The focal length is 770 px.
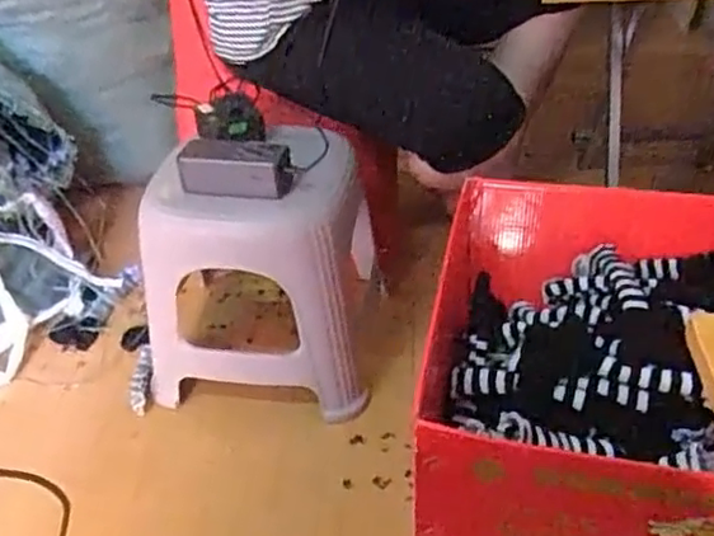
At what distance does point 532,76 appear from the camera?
1.554m

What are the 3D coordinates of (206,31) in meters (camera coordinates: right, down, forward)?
(-0.242, -0.381, 1.232)

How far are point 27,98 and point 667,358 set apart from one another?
1154mm

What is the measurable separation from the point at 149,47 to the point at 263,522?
100.6 cm

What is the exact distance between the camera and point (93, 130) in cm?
158.0

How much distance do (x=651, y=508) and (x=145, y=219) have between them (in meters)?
0.662

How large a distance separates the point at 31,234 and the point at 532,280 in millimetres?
832

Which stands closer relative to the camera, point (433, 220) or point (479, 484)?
point (479, 484)

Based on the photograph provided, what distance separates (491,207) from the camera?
34.86 inches

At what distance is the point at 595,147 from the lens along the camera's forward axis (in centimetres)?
168.7

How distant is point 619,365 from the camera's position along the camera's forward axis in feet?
2.135

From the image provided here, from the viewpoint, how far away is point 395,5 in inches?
46.17

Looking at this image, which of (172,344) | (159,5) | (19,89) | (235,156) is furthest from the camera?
(159,5)

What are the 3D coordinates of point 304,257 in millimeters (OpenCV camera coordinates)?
(-65, -13, 950)

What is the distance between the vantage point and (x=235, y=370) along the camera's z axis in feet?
3.407

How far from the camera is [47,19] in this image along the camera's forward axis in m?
1.459

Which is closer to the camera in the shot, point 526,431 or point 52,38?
point 526,431

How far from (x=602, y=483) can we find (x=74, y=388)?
840 mm

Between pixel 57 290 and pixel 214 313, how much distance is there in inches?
10.20

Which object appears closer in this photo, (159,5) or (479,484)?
(479,484)

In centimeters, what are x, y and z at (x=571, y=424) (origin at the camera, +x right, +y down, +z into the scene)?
(18.4, 13.5, 65.8)

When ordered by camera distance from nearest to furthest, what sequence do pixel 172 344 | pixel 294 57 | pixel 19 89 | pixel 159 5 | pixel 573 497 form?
pixel 573 497 → pixel 172 344 → pixel 294 57 → pixel 19 89 → pixel 159 5

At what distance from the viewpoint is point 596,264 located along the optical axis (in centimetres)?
78.1
